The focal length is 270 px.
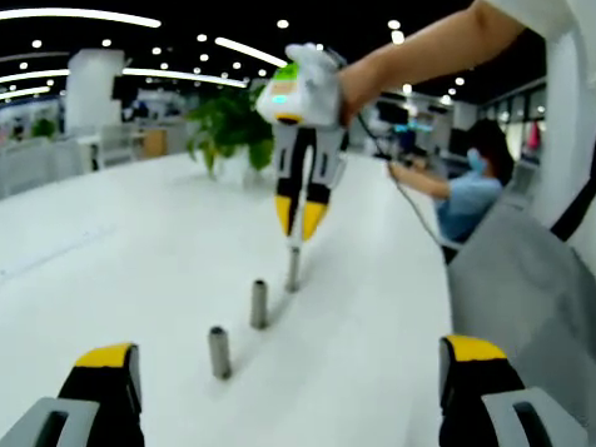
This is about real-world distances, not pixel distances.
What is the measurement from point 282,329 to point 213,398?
0.11 metres

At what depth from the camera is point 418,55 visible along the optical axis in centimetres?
25.6

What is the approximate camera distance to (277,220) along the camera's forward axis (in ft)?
1.80

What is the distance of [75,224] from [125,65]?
18.873ft

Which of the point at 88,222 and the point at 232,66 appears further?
the point at 232,66

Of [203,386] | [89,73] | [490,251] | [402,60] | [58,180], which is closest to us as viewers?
[203,386]

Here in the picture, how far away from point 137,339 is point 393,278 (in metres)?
0.35

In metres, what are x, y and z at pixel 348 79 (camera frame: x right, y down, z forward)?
(0.059, -0.162, 0.266)

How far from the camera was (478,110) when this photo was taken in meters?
4.63

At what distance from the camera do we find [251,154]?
684 mm

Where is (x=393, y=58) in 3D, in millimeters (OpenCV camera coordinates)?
(121, -203, 268)

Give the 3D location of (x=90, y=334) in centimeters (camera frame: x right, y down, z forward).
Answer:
(-21.7, 11.9, 19.9)

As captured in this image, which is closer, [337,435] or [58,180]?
[337,435]

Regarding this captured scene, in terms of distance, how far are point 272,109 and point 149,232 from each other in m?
0.34

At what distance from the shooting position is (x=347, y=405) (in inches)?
7.30

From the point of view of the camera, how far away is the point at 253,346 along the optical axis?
0.793 ft

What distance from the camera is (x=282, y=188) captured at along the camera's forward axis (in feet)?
1.00

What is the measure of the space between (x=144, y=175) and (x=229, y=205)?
45.5cm

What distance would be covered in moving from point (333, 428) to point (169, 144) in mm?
4385

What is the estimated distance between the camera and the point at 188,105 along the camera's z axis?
5249 millimetres

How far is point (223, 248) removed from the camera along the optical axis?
0.42 meters

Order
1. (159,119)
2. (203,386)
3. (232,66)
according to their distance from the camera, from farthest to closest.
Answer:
(232,66) → (159,119) → (203,386)

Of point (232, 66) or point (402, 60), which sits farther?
point (232, 66)
